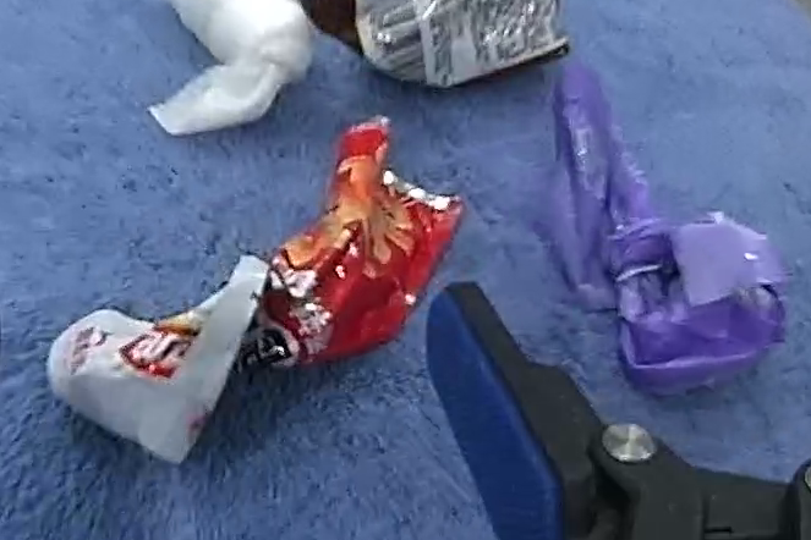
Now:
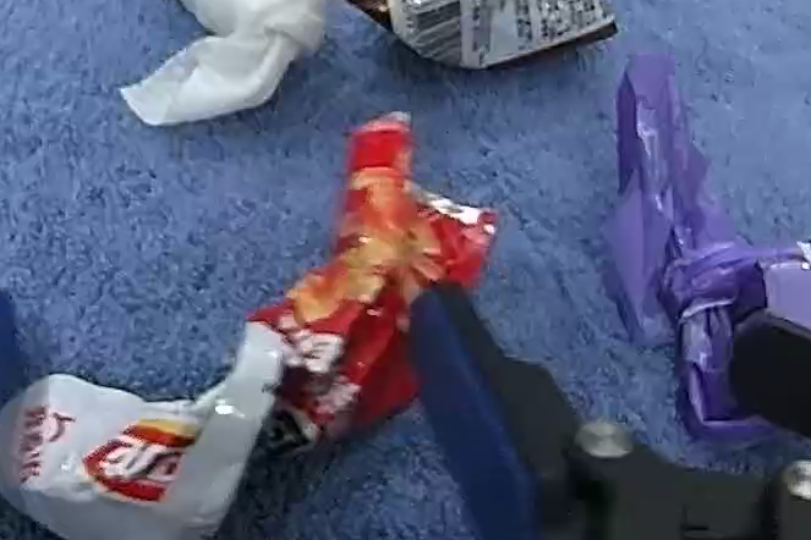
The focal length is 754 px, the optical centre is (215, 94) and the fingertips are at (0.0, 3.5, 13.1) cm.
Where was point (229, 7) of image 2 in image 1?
[233, 42]
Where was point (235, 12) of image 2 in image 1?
[237, 45]
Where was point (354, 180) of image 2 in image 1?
[338, 169]
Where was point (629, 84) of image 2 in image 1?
[561, 90]
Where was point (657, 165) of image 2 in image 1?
[592, 158]
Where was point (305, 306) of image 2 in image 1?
[294, 253]
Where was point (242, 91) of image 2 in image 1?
[243, 106]
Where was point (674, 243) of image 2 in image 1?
[610, 222]
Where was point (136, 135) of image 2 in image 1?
[161, 141]
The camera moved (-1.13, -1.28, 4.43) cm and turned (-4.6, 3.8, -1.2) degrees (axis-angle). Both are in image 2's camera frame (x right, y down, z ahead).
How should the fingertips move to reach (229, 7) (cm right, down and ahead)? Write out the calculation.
Match in image 1: (233, 42)
Lens distortion: small
Corrected for the turn = (233, 42) rotated by (4.6, -3.8, 1.2) degrees = (185, -19)
Shift in x = 185 - 229 = -44 px
Pixels from centre = 185 - 215 = -30 px
Depth = (focal length × move right - pixels from centre × move ahead) / shift = (754 × (-1.13) - (-30) × 4.43) / (-44) = (-852.02 - (-132.9)) / (-44) = -719.12 / (-44) = 16.3 cm
Right of the camera = (x - centre x) × depth / focal length = (229 - 215) × 16.3 / 754 = 0.3 cm
Down from the camera = (y - centre y) × depth / focal length = (7 - 94) × 16.3 / 754 = -1.9 cm
From the fingertips = (right, down, depth) - fingertips = (0.3, -1.9, 16.3) - (0.0, 3.5, 13.1) = (0.3, -5.4, 3.2) cm
Between the fingers? no
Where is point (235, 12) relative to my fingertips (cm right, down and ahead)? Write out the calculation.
Match in image 1: (237, 45)
Lens distortion: small
Corrected for the turn = (237, 45) rotated by (4.6, -3.8, 1.2) degrees = (189, -16)
Shift in x = 189 - 235 = -46 px
Pixels from centre = 189 - 215 = -26 px
Depth = (focal length × move right - pixels from centre × move ahead) / shift = (754 × (-1.13) - (-26) × 4.43) / (-46) = (-852.02 - (-115.18)) / (-46) = -736.84 / (-46) = 16.0 cm
Right of the camera = (x - centre x) × depth / focal length = (235 - 215) × 16.0 / 754 = 0.4 cm
Down from the camera = (y - centre y) × depth / focal length = (12 - 94) × 16.0 / 754 = -1.7 cm
From the fingertips = (right, down, depth) - fingertips = (0.4, -1.7, 16.0) - (0.0, 3.5, 13.1) = (0.4, -5.2, 2.9) cm
Between the fingers? no
